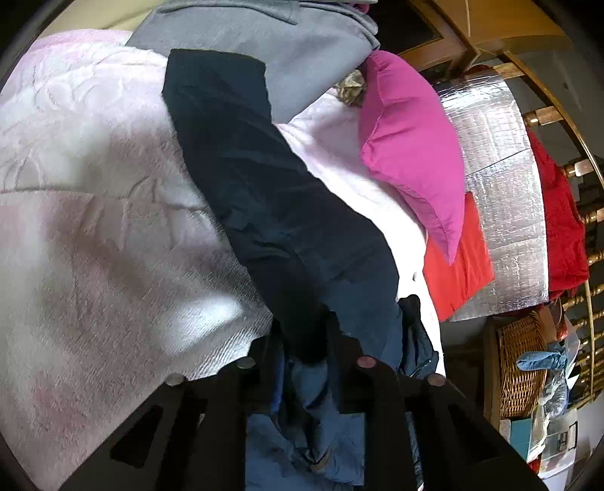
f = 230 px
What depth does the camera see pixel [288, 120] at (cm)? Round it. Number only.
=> 29
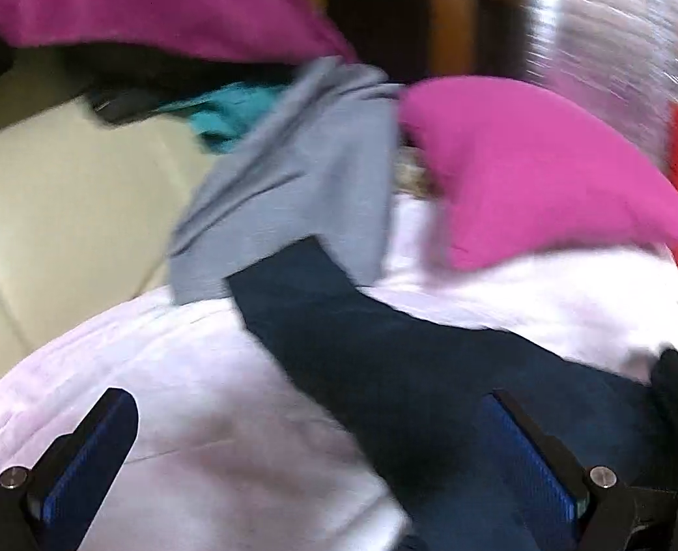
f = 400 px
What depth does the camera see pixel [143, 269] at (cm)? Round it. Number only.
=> 43
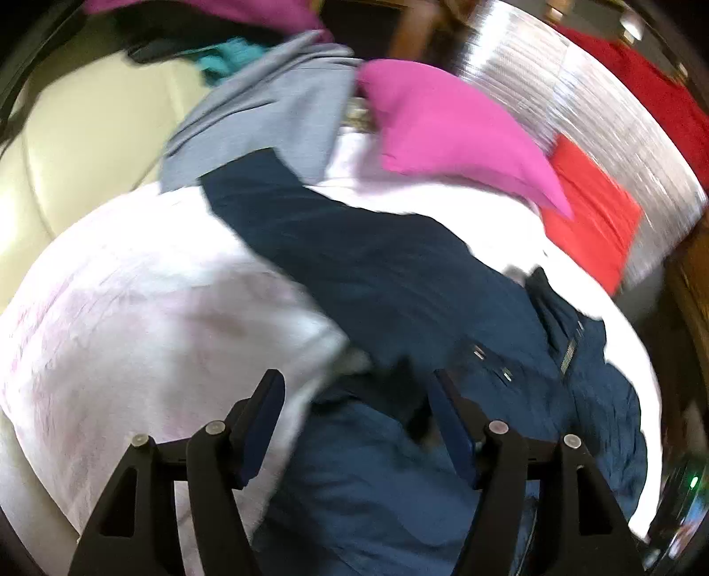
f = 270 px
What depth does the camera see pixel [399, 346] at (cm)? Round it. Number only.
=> 18
